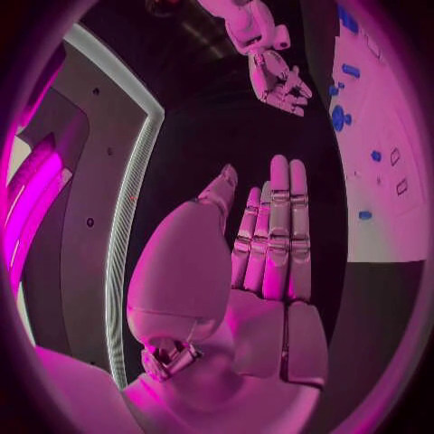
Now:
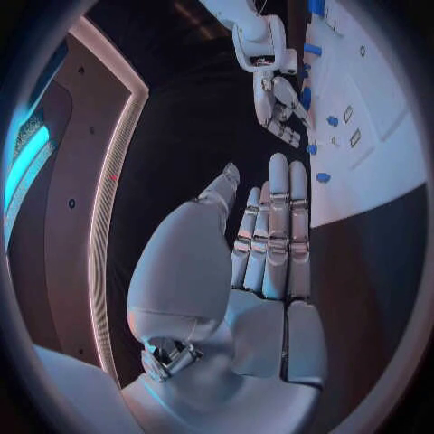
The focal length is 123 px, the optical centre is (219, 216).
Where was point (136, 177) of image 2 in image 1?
[155, 199]
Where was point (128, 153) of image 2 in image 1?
[147, 174]
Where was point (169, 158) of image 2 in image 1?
[189, 181]
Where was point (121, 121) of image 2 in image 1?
[138, 142]
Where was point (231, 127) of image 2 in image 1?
[253, 147]
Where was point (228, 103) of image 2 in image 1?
[248, 122]
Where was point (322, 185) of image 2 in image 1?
[362, 221]
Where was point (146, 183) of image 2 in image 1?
[166, 207]
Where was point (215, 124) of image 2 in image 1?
[236, 145]
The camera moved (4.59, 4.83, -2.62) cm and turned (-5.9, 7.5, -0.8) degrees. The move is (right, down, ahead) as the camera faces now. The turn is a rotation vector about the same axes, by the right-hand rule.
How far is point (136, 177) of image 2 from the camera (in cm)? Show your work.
Same point in image 1: (155, 199)
Lens distortion: too large to triangulate
Depth ≈ 89.2 cm
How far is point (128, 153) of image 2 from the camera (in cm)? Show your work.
Same point in image 1: (147, 174)
Lens distortion: too large to triangulate
Depth ≈ 100.2 cm
